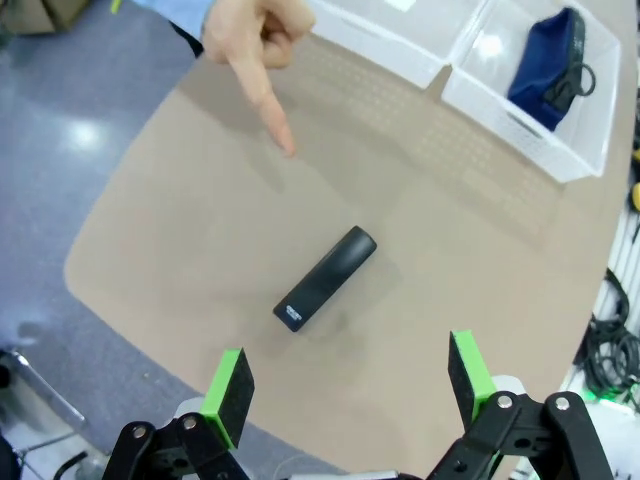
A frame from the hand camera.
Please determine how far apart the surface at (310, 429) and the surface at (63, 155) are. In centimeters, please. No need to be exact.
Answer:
The distance is about 163 cm.
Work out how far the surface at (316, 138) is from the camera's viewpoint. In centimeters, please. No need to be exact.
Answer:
That's 39 cm.
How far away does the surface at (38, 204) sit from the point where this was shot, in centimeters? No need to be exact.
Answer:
It's roughly 128 cm from the lens.
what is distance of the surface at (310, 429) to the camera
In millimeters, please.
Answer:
It's 345 mm away.
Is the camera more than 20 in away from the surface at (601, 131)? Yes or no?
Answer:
No.
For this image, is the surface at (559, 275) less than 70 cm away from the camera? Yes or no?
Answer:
Yes.
